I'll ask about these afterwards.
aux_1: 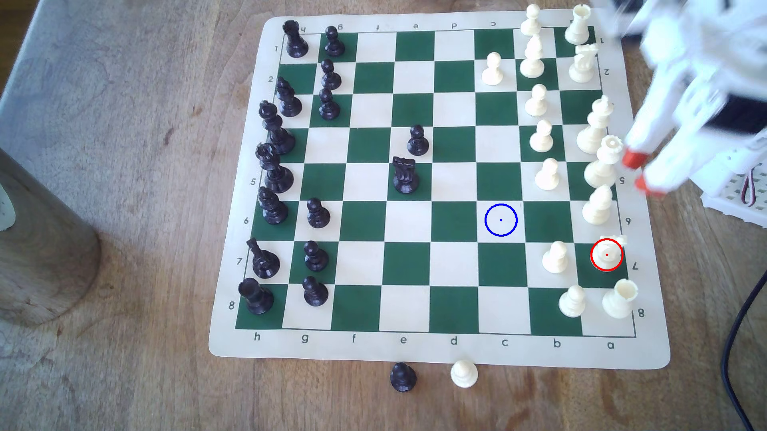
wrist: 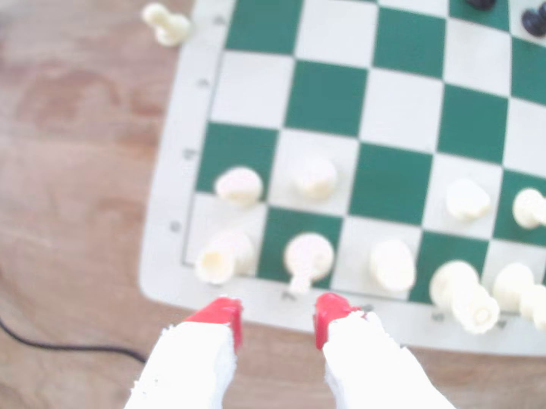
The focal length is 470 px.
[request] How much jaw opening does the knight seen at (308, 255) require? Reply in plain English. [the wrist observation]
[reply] The estimated width of the knight seen at (308, 255) is 0.9 inches.
